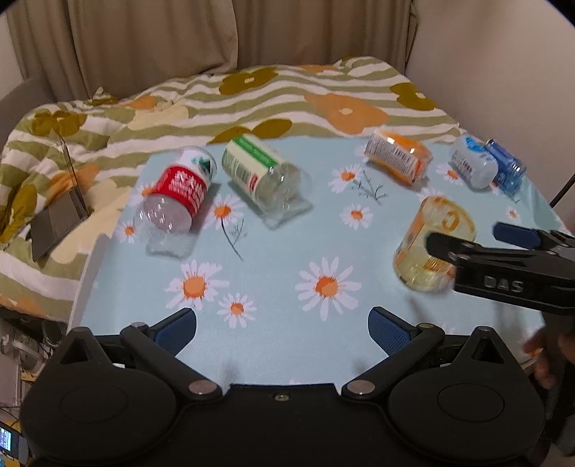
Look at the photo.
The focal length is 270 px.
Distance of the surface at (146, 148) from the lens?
The depth is 744 mm.
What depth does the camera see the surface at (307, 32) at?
Roughly 1069 mm from the viewpoint.
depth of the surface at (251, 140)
I'd estimate 303 mm.
